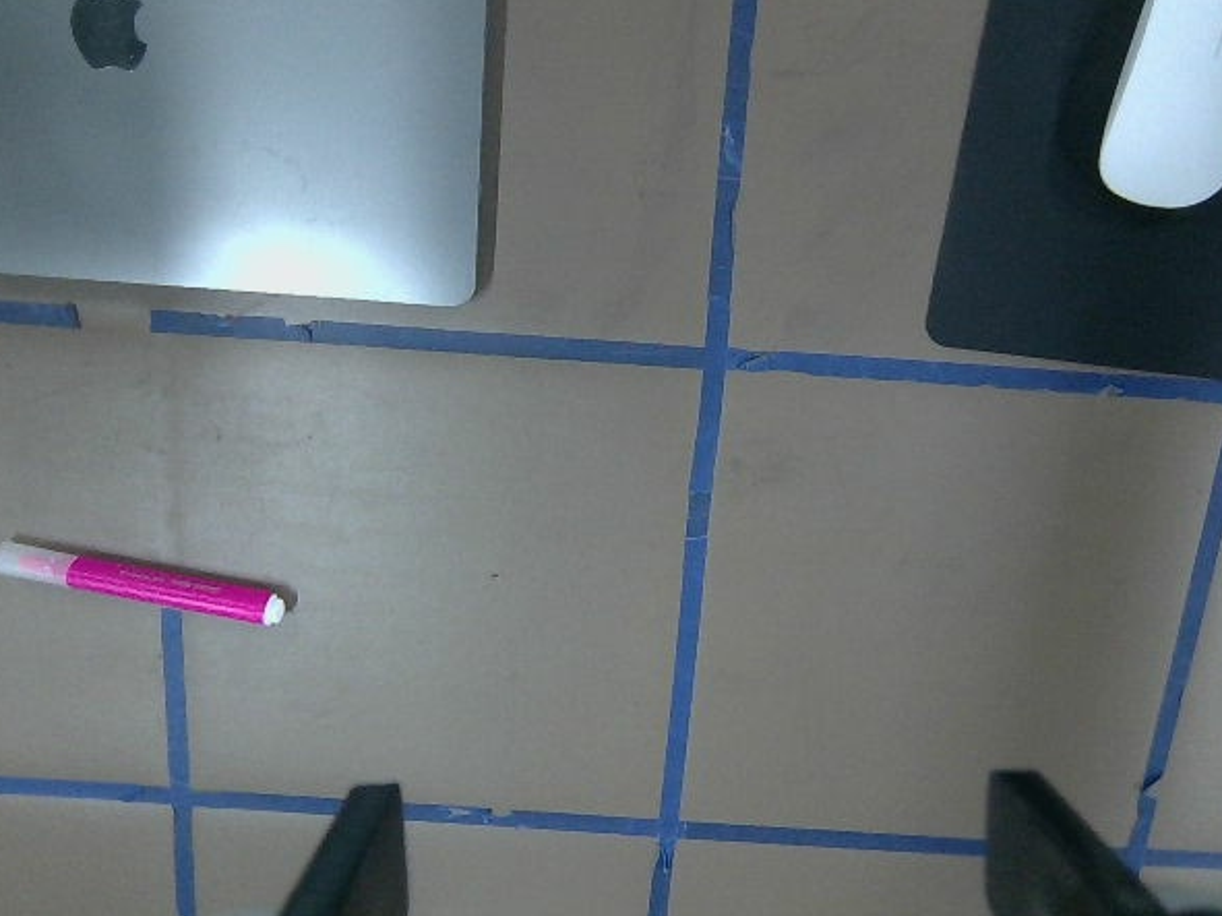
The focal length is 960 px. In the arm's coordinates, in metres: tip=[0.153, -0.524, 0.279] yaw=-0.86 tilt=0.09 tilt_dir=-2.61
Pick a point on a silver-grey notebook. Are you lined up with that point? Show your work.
Silver-grey notebook: pixel (230, 123)
Spot straight below the gripper: (657, 466)
Gap right in the image ≈ -0.175 m
Gap up in the image ≈ 0.151 m
Image right, in the arm's axes = (cos(yaw), sin(yaw)) = (cos(-0.86), sin(-0.86)) = (0.652, -0.758)
Image up, in the arm's axes = (-sin(yaw), cos(yaw)) = (0.758, 0.652)
Move = gap right × image right + gap up × image up = -0.175 × (0.652, -0.758) + 0.151 × (0.758, 0.652) = (0.000, 0.231) m
New position = tip + move = (0.153, -0.524) + (0.000, 0.231) = (0.153, -0.293) m
Length of the move = √(0.000² + 0.231²) = 0.231 m
Lined up (within 0.02 m)? 0.231 ≥ 0.02, so no
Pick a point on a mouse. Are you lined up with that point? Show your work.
Mouse: pixel (1196, 85)
Spot straight below the gripper: (657, 466)
Gap right in the image ≈ 0.217 m
Gap up in the image ≈ 0.160 m
Image right, in the arm's axes = (cos(yaw), sin(yaw)) = (cos(-0.86), sin(-0.86)) = (0.652, -0.758)
Image up, in the arm's axes = (-sin(yaw), cos(yaw)) = (0.758, 0.652)
Move = gap right × image right + gap up × image up = 0.217 × (0.652, -0.758) + 0.160 × (0.758, 0.652) = (0.263, -0.060) m
New position = tip + move = (0.153, -0.524) + (0.263, -0.060) = (0.416, -0.584) m
Length of the move = √(0.263² + (-0.060)²) = 0.270 m
Lined up (within 0.02 m)? 0.270 ≥ 0.02, so no
